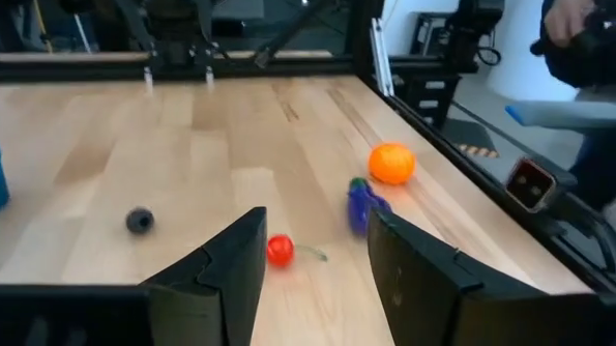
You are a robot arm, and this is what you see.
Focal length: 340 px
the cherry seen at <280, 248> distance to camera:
10.5 inches
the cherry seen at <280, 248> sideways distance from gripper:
0.7 inches left
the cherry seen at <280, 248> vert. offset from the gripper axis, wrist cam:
3.9 inches down
